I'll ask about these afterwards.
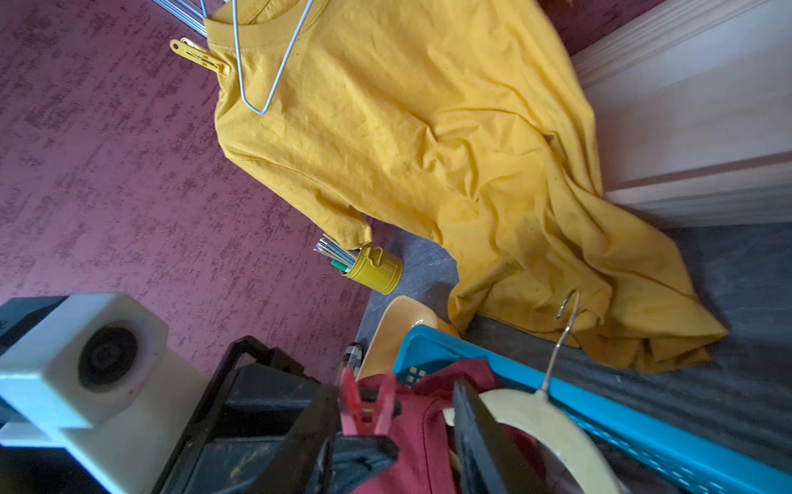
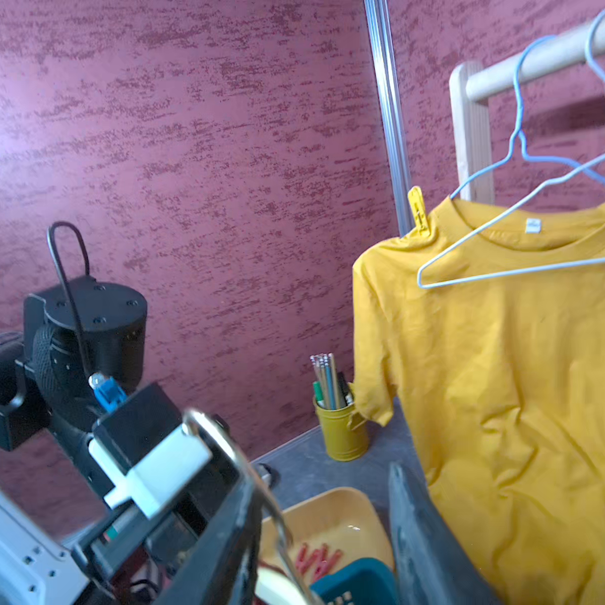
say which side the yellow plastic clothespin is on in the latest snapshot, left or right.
right
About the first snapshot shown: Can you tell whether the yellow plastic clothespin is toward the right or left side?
left
